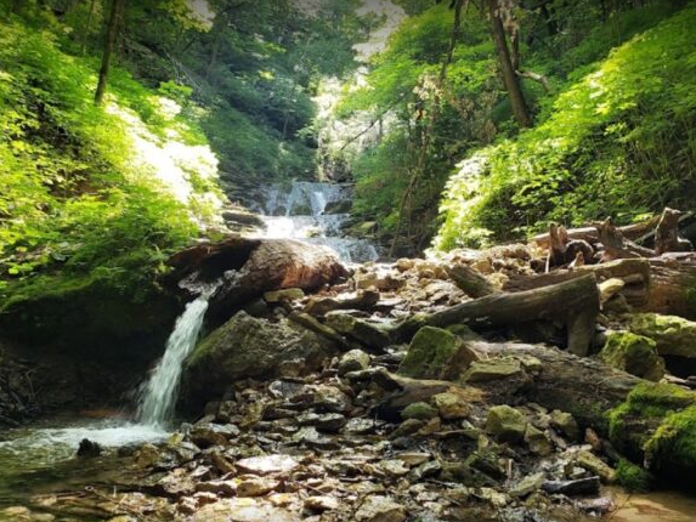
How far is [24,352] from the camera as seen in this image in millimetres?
6895

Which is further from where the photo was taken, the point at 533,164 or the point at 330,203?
the point at 330,203

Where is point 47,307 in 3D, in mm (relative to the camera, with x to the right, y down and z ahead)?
(-4500, 701, 7030)

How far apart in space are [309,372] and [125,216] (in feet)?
15.0

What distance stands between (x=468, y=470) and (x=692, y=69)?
847 centimetres

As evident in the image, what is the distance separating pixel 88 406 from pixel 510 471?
244 inches

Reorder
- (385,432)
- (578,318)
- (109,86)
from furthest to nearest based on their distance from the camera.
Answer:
(109,86) → (578,318) → (385,432)

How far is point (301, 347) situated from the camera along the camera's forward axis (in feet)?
18.3

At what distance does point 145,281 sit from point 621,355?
21.1ft

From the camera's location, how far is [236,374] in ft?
17.9

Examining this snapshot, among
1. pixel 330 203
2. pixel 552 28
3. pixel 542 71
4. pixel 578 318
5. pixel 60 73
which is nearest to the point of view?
pixel 578 318

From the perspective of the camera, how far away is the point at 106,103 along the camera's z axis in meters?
9.83

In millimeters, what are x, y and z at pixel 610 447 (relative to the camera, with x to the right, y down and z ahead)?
(1892, 1347, 3476)

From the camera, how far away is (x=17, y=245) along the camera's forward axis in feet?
25.5

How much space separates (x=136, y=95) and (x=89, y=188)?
9.62ft

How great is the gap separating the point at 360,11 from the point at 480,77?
17286 millimetres

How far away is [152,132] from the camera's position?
10862 mm

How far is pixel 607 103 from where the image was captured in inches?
339

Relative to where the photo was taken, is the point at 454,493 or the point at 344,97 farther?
the point at 344,97

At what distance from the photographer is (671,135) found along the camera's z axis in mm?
8461

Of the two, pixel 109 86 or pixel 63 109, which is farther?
pixel 109 86

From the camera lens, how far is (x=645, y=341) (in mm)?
4256

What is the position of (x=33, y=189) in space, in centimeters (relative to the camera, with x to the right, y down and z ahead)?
(-455, -103, 678)
